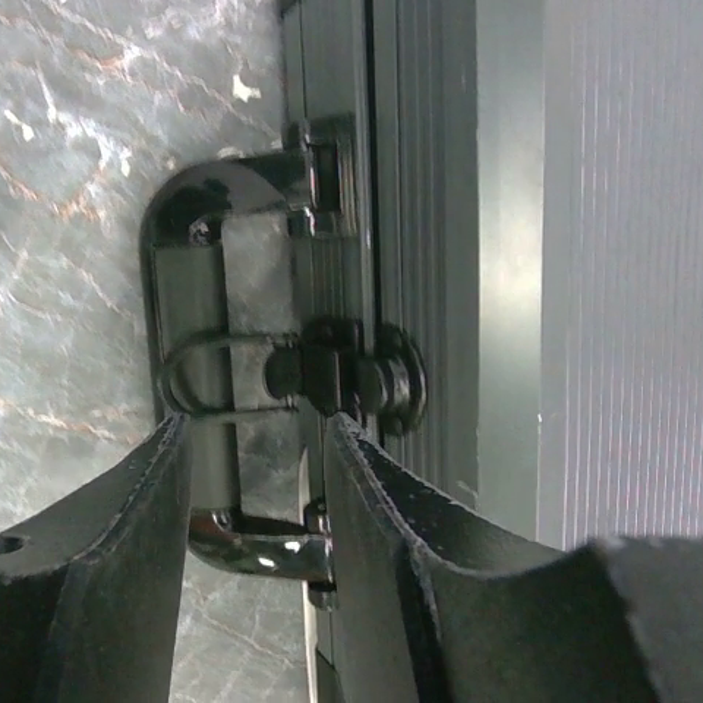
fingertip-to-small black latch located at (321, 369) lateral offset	0.8 in right.
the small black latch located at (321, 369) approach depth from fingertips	1.6 in.
